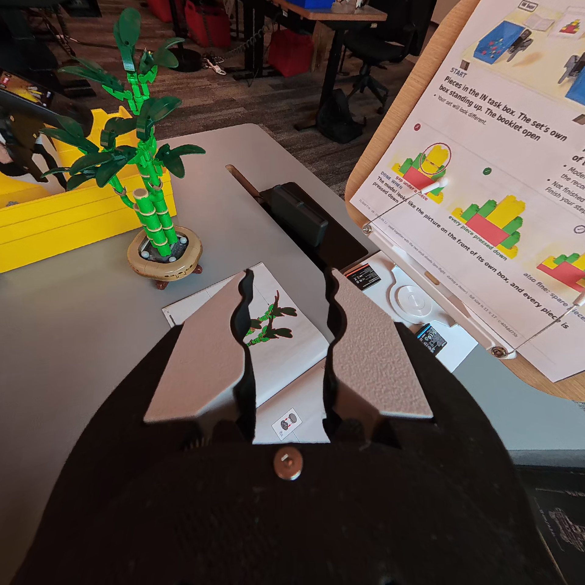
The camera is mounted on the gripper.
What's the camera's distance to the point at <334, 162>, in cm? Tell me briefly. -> Estimated at 196.7 centimetres.
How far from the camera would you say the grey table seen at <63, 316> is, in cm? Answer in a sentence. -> It's 34.0 centimetres away.
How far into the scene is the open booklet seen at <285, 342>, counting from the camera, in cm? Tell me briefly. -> Looks like 35.8 centimetres.
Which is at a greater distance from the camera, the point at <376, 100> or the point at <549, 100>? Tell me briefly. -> The point at <376, 100>, I'd say.
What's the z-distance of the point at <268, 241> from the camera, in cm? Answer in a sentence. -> Its depth is about 46.5 centimetres.
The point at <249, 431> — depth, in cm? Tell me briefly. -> Close to 29.4 centimetres.
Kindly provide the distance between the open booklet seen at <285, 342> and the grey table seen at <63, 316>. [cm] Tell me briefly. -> Somewhere around 30.9 centimetres.
